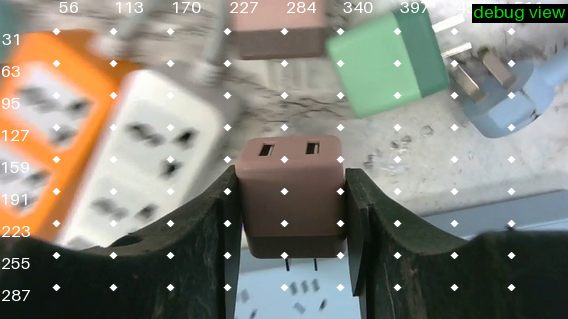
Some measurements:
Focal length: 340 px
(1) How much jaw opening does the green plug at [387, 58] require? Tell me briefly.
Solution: Probably around 45 millimetres.
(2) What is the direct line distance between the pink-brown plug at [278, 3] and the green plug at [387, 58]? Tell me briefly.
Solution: Roughly 52 millimetres in a straight line.
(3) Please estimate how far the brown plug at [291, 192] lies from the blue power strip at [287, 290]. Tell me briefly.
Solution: Just about 94 millimetres.
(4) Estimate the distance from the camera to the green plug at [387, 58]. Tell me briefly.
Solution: Approximately 150 millimetres.
